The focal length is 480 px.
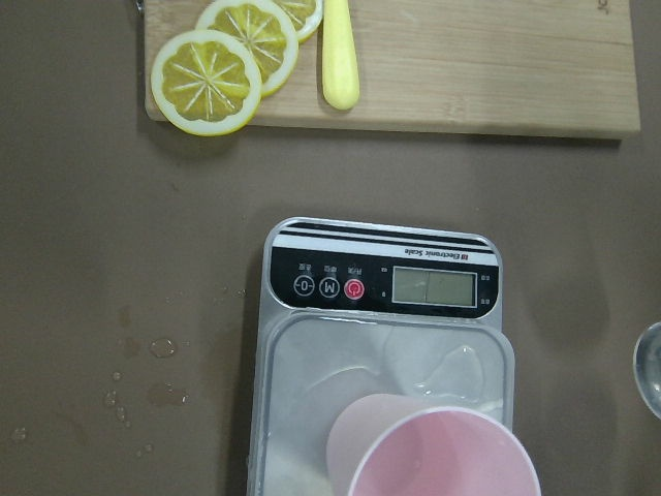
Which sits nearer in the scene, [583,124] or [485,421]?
[485,421]

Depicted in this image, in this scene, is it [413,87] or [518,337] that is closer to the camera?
[413,87]

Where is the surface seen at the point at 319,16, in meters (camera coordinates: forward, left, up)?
(0.283, 0.007, 0.138)

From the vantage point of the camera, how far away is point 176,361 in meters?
0.27

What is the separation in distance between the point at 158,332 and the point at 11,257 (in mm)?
86

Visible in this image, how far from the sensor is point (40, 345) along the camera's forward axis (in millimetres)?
256

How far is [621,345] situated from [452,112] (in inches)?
7.97

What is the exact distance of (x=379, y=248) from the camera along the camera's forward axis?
0.28 metres

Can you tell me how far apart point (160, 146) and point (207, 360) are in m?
0.13

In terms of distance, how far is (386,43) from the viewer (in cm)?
29.7

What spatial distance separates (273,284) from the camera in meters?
0.26

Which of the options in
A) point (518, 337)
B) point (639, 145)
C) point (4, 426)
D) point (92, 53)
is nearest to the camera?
point (4, 426)

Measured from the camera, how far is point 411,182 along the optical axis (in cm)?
31.1

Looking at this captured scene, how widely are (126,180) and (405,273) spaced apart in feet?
0.55

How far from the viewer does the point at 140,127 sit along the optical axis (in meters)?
0.28

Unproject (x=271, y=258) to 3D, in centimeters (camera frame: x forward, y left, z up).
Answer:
(26.5, 3.3, -0.4)

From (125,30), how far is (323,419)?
246 mm

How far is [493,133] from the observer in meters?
0.32

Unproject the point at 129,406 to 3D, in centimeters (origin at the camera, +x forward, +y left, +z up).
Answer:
(26.3, 11.0, -8.5)

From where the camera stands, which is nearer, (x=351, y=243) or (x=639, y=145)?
(x=351, y=243)

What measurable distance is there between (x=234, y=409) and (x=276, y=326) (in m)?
0.06

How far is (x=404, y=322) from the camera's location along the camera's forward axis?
0.26m

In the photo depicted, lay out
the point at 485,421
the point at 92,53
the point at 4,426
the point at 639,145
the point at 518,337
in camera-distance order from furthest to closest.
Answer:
the point at 639,145 → the point at 518,337 → the point at 92,53 → the point at 4,426 → the point at 485,421
